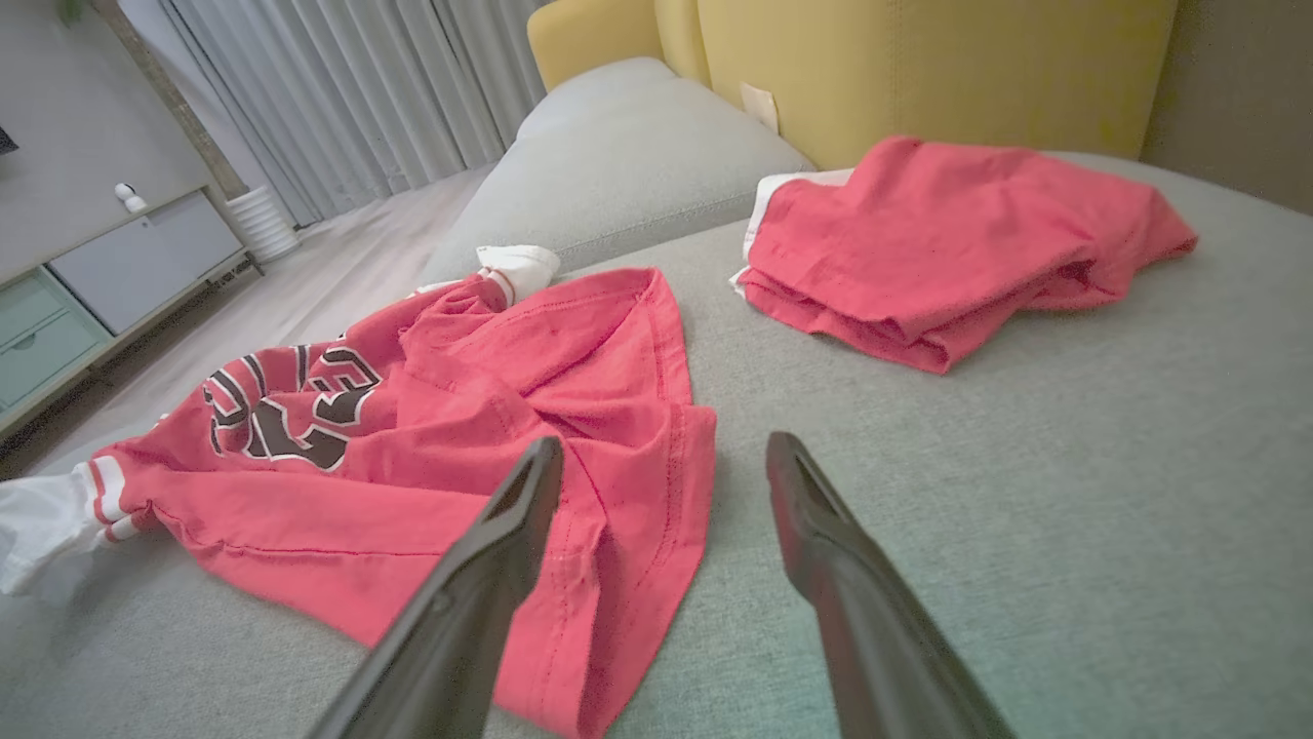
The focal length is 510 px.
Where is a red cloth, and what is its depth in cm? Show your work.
Location: (964, 234)
Opposite edges: (768, 203), (1120, 299)
Size in pixels = sqrt((1120 - 768)^2 + (299 - 203)^2) = 365 px
Real size ≈ 16.9 cm
Depth = focal length * real size / size in pixels = 510 * 16.9 / 365 = 23.6 cm
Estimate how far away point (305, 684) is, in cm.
18.3
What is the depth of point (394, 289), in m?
1.82
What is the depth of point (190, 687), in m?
0.20
